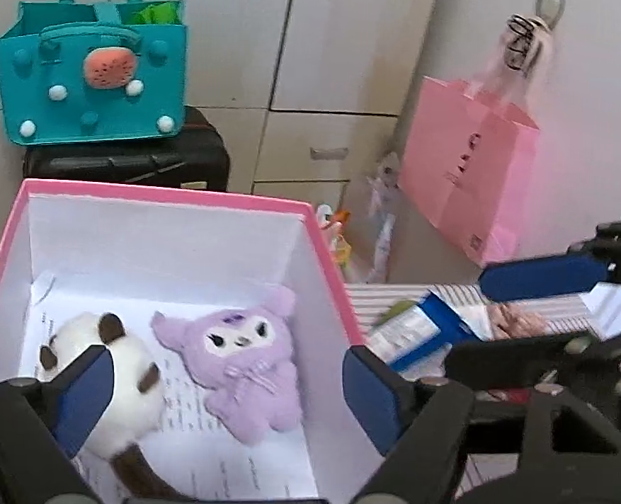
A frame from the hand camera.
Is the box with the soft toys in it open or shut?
The box is open, with its inside in view.
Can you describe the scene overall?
An open white box with a pink rim holds two soft toys, one purple and one white with brown parts, lying on printed paper. Behind it are a teal bag on top of a black case and some pale cabinets, while a pink bag hangs on the right. Dark gripper parts show in the foreground, and a few other items lie on a striped surface.
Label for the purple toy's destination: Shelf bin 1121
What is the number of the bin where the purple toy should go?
The purple toy should go in bin 1121.
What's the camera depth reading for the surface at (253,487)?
316mm
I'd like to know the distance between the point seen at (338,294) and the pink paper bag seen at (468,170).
697mm
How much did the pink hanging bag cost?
I can't tell what the bag cost from the photo.
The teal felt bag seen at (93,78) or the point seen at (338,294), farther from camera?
The teal felt bag
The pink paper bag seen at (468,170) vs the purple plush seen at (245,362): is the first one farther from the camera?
Yes
